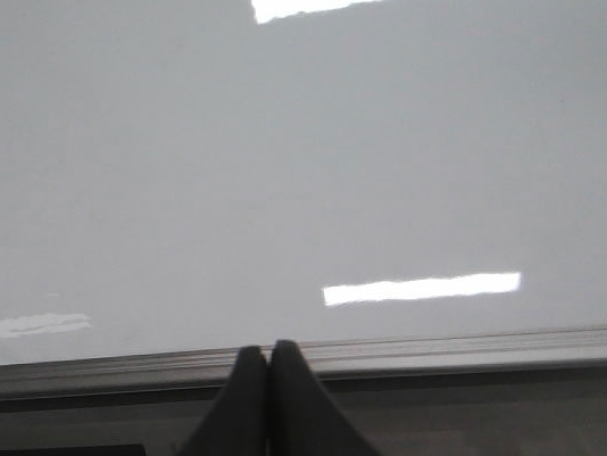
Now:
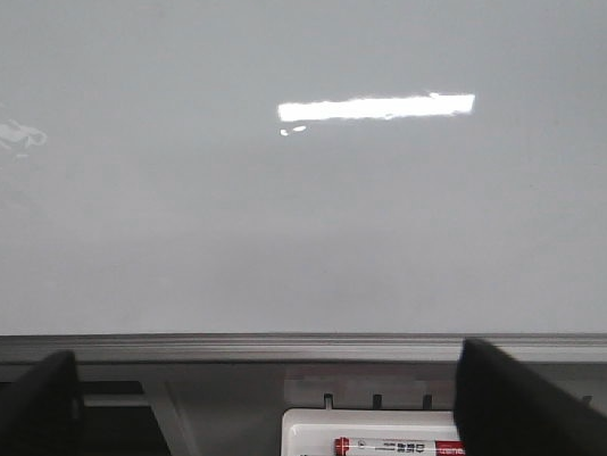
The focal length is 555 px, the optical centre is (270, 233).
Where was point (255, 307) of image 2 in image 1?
[266, 317]
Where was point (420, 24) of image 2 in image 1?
[412, 27]
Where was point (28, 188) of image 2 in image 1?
[47, 207]
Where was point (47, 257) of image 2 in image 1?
[55, 276]
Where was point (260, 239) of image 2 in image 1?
[270, 241]
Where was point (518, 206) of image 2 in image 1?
[538, 186]
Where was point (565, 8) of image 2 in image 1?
[547, 1]
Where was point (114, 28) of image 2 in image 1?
[138, 59]
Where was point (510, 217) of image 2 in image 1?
[532, 199]
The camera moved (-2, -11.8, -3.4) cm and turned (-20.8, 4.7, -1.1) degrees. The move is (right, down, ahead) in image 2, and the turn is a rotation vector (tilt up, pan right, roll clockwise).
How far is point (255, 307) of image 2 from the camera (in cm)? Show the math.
In image 1: (266, 317)
Lens distortion: small
Corrected for the turn = (266, 317) rotated by (20.8, -4.7, 1.1) degrees = (220, 112)
Parallax in y = 112 - 307 = -195 px
Pixels from centre = 112 - 233 = -121 px
Depth = (focal length * move down - pixels from centre * move ahead) / parallax = (555 * (-11.8) - (-121) * (-3.4)) / (-195) = (-6549 - 411.4) / (-195) = -6960.4 / (-195) = 35.7 cm
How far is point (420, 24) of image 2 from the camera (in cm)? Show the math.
In image 1: (412, 27)
Lens distortion: small
Corrected for the turn = (412, 27) rotated by (20.8, -4.7, 1.1) degrees = (399, -241)
Parallax in y = -241 - 24 = -265 px
Pixels from centre = -241 - 233 = -474 px
Depth = (focal length * move down - pixels from centre * move ahead) / parallax = (555 * (-11.8) - (-474) * (-3.4)) / (-265) = (-6549 - 1611.6) / (-265) = -8160.6 / (-265) = 30.8 cm
